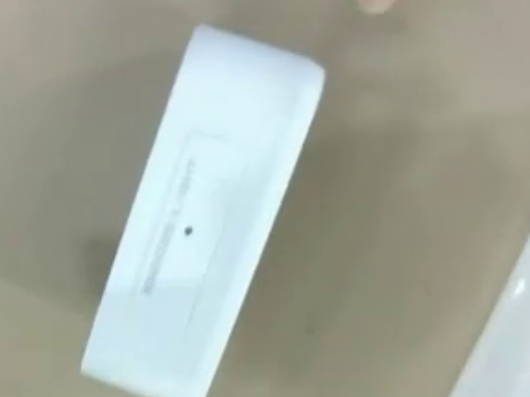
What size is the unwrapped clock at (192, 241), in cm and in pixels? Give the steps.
Real size ≈ 13.1 cm
Opposite edges: (138, 394), (263, 44)
Size in pixels = √((263 − 138)² + (394 − 44)²) = 372 px
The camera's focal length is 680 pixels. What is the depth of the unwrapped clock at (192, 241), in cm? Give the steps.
Depth = focal length × real size / size in pixels = 680 × 13.1 / 372 = 23.9 cm
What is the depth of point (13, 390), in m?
0.317
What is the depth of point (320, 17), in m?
0.277
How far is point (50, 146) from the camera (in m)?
0.290
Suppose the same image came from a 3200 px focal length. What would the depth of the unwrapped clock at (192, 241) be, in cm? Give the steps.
Depth = focal length × real size / size in pixels = 3200 × 13.1 / 372 = 112.7 cm
